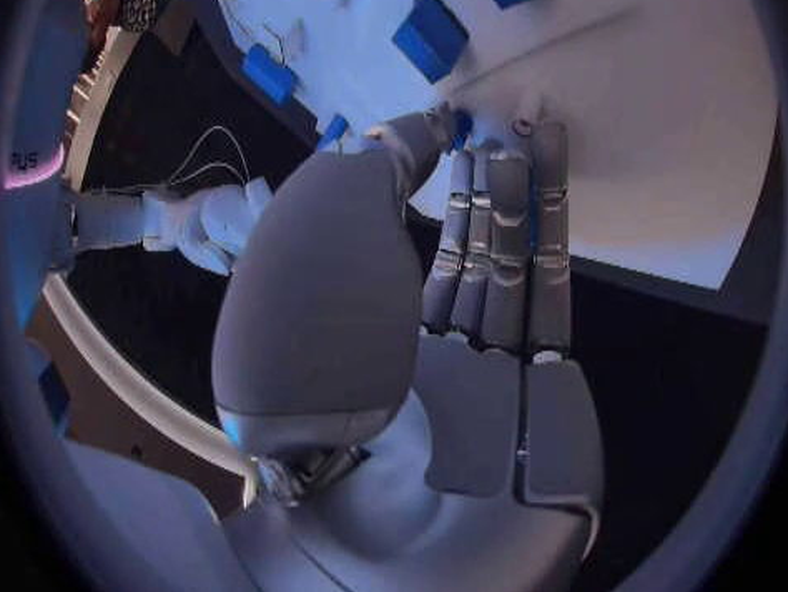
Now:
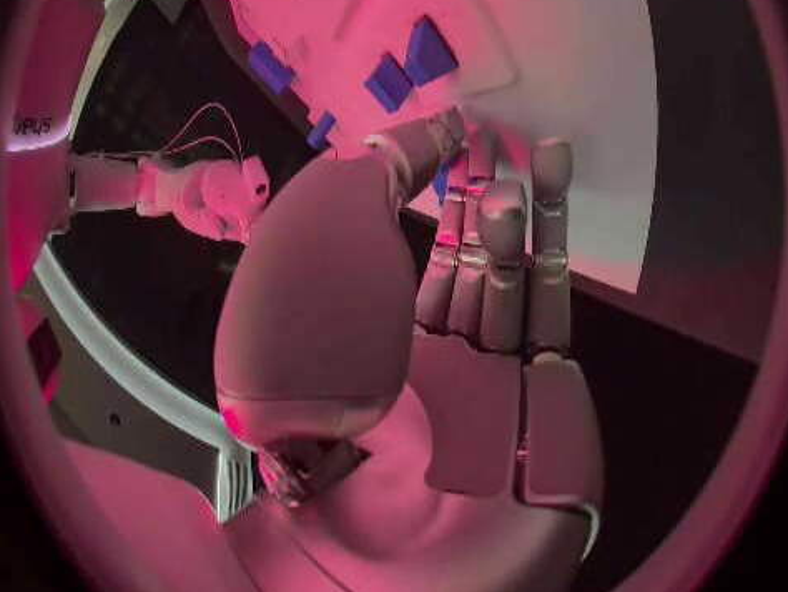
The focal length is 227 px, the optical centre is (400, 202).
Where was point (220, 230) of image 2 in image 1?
[226, 263]
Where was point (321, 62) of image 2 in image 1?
[326, 46]
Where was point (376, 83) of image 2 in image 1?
[415, 32]
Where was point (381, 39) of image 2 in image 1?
out of view
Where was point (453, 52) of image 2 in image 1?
out of view
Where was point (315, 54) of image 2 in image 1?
[317, 37]
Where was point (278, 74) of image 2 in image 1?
[277, 78]
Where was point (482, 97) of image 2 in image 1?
[577, 42]
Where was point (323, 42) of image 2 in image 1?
[326, 14]
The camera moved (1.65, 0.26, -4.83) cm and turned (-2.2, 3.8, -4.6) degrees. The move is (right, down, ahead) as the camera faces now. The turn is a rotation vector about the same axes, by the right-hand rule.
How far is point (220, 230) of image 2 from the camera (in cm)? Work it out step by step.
In image 1: (226, 263)
Lens distortion: too large to triangulate
Estimated depth: about 29.3 cm
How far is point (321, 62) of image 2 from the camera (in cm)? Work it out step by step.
In image 1: (326, 46)
Lens distortion: too large to triangulate
Estimated depth: about 18.6 cm
